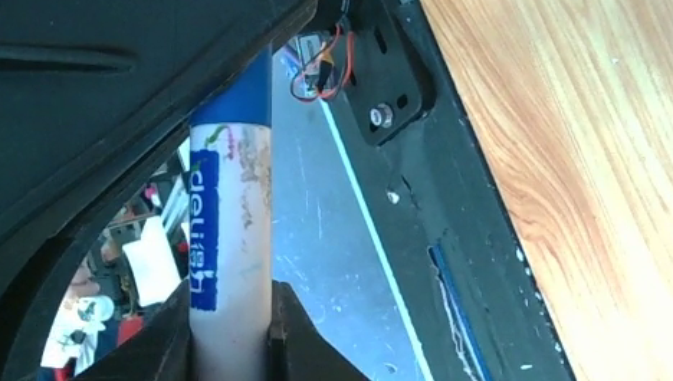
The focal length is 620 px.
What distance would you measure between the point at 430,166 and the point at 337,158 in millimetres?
105

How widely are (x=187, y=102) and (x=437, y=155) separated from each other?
0.248 meters

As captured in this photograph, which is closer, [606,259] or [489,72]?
[606,259]

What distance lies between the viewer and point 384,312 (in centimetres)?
43.0

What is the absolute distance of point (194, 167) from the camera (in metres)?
0.107

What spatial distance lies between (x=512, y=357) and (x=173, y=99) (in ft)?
0.895

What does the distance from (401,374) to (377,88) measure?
0.200 m

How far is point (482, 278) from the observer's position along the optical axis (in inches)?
12.89

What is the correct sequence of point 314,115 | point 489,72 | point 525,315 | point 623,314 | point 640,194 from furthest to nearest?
1. point 314,115
2. point 525,315
3. point 489,72
4. point 623,314
5. point 640,194

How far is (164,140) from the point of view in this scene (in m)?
0.109

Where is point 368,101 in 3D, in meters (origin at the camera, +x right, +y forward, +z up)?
(0.018, 0.366, 0.052)

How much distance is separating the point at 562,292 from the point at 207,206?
217 mm

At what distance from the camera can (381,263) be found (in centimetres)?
41.7

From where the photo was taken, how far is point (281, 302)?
0.390 feet

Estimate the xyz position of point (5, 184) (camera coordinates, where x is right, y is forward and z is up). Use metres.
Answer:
(-0.053, 0.093, 0.001)

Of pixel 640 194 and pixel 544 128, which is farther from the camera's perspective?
pixel 544 128

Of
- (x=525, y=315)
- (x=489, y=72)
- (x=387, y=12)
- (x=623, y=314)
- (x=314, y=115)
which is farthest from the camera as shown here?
(x=314, y=115)

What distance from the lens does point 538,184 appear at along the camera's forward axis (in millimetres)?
277

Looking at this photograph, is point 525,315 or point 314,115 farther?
point 314,115

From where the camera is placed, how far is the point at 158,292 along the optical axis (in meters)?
1.000

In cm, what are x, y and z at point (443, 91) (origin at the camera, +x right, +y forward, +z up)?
(5.2, 31.7, 4.9)

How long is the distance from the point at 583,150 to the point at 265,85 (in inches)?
7.01

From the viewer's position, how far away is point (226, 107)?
105 mm
